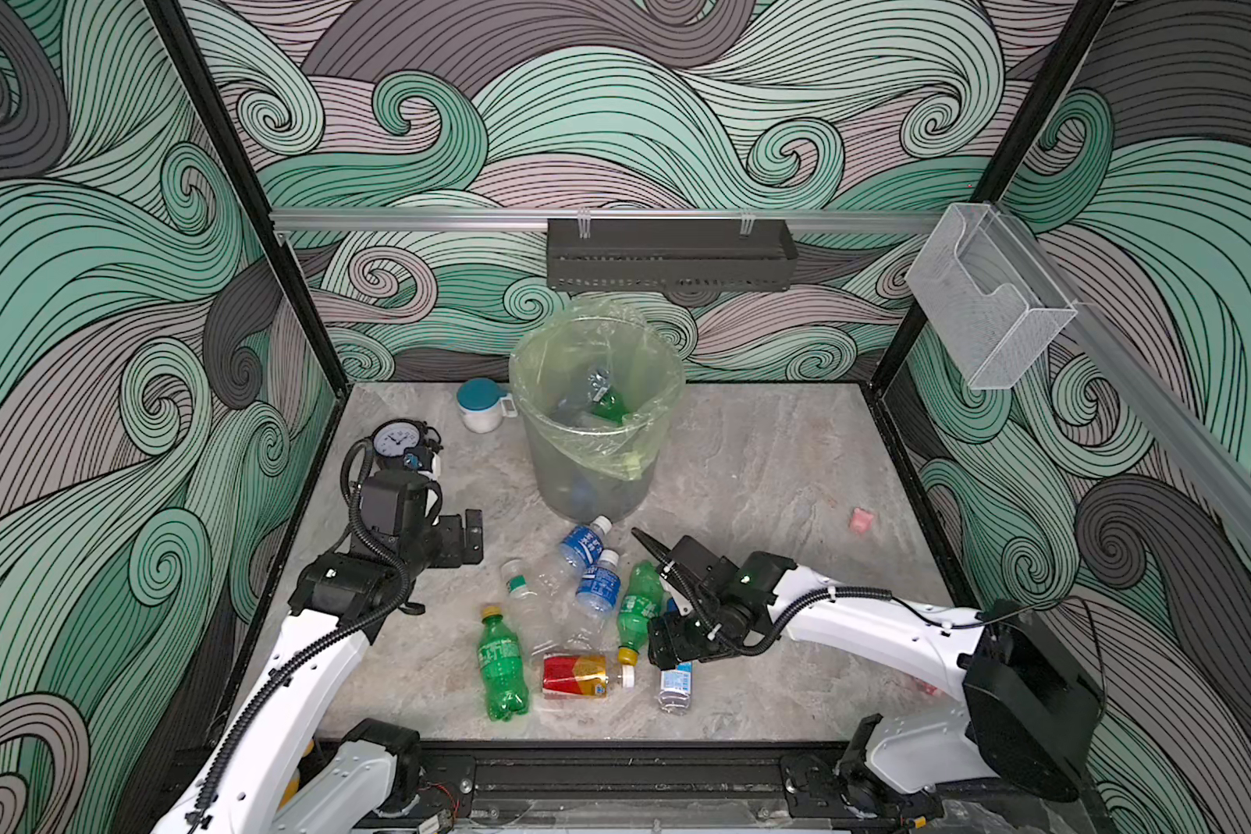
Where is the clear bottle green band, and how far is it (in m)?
(535, 617), 0.894 m
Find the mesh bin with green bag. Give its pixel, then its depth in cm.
(602, 471), 84.5 cm
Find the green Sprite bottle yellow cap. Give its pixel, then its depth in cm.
(504, 685), 78.4 cm
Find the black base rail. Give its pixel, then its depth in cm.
(529, 782), 76.5 cm
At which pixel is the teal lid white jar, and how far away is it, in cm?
(483, 406), 109.3 cm
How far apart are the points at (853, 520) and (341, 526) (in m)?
0.908
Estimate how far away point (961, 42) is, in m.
0.779
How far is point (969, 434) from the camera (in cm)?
100.1
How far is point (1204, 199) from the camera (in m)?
0.619
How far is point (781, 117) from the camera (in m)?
0.864
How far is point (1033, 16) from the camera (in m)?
0.762
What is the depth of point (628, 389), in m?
1.019
